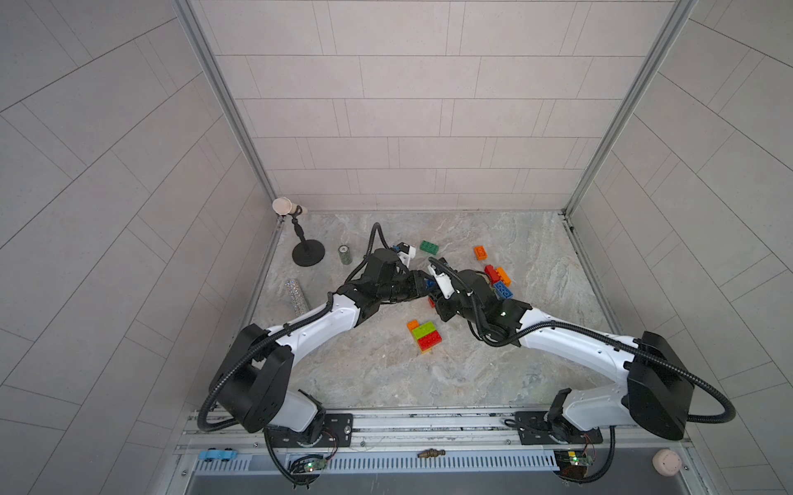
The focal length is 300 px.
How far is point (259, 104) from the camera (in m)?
0.91
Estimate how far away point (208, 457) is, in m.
0.68
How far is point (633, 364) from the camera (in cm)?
43.4
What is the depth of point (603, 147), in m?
1.00
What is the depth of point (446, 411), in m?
0.77
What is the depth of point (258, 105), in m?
0.91
